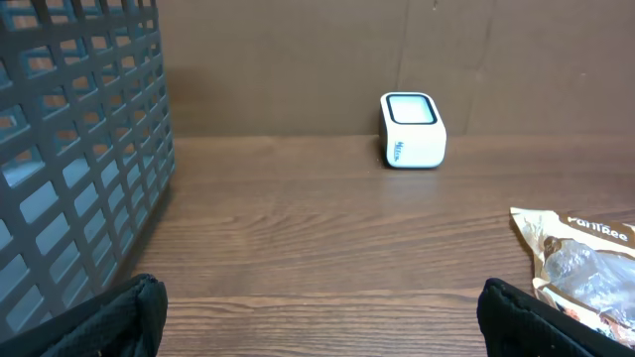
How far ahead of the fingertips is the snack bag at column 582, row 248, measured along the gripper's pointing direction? Roughly 6.5 in.
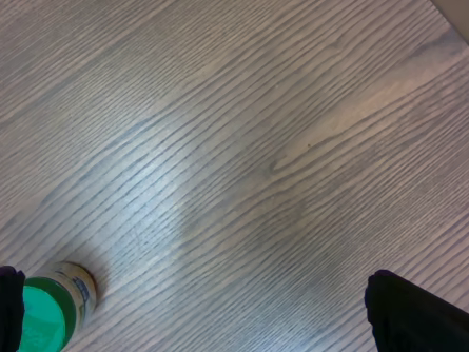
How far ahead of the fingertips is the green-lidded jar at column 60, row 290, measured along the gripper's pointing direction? Roughly 5.3 in.
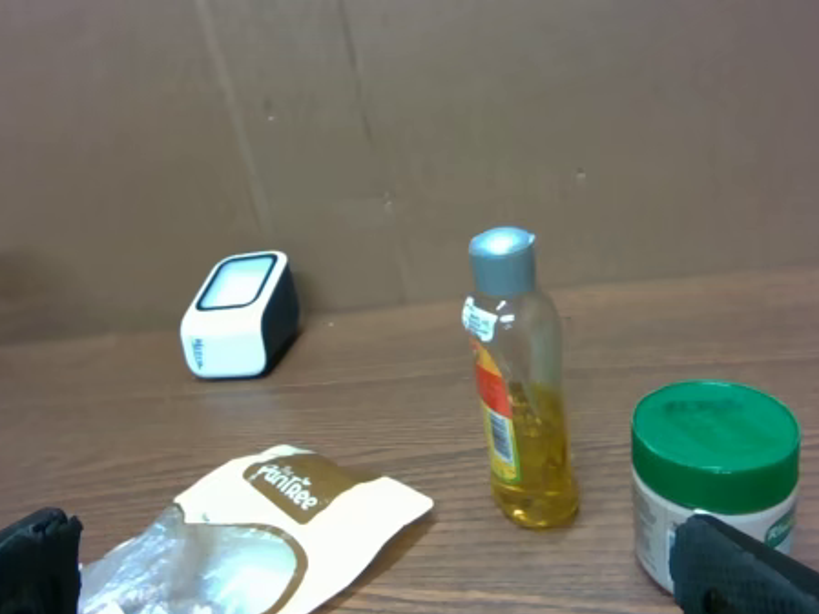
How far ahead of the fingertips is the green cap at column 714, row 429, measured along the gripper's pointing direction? Roughly 5.5 in.
